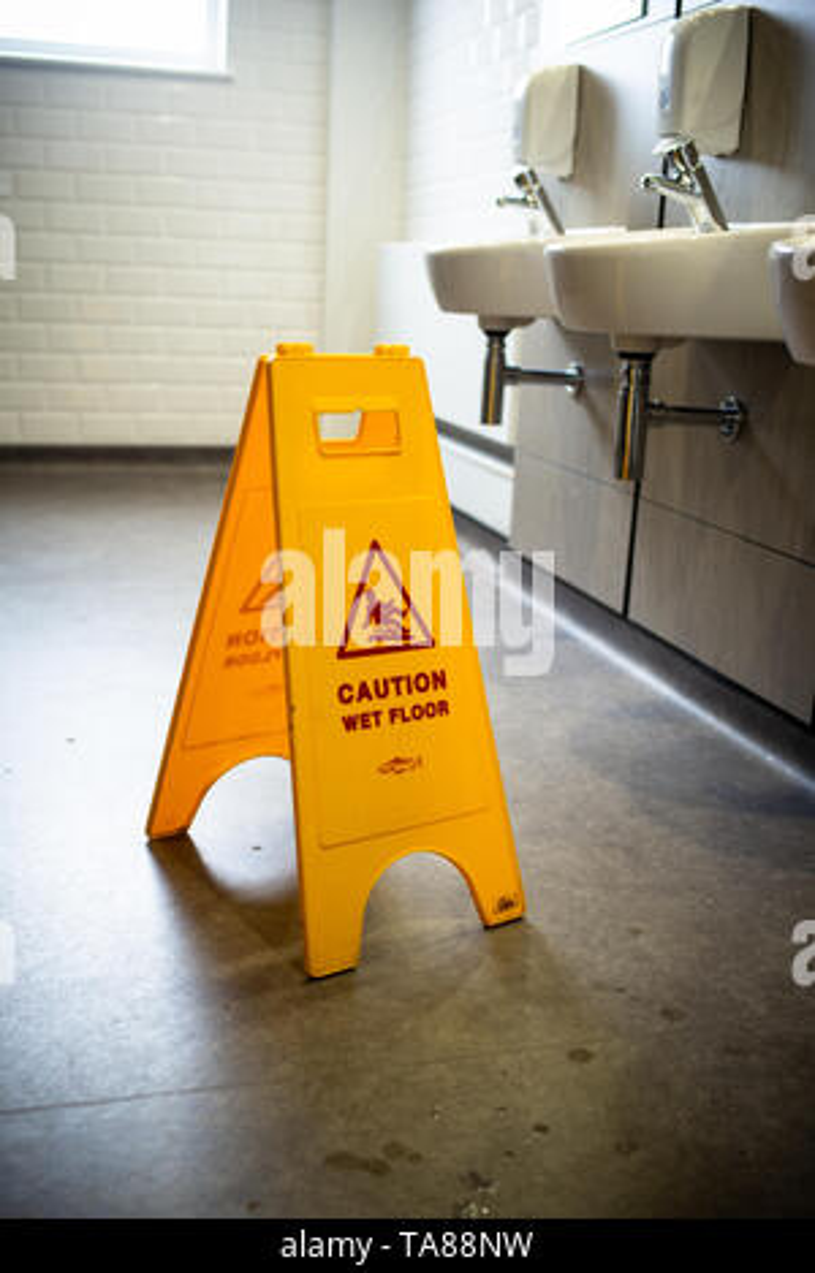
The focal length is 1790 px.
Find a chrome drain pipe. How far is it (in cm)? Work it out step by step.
Position in the image: (658, 416)
Opposite edges: (618, 416), (745, 413)
Apparent span = √((745 − 618)² + (416 − 413)²) = 127 px
Physical span ≈ 22.0 cm
Distance = focal length × physical span ÷ apparent span = 1790 × 22.0 ÷ 127 = 310.1 cm
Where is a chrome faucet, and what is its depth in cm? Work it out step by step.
Position in the image: (688, 185)
Opposite edges: (661, 142), (718, 229)
Apparent span = √((718 − 661)² + (229 − 142)²) = 104 px
Physical span ≈ 16.8 cm
Distance = focal length × physical span ÷ apparent span = 1790 × 16.8 ÷ 104 = 289.2 cm
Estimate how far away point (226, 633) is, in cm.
257.6
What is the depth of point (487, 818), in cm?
244.1
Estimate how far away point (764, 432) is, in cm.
302.8
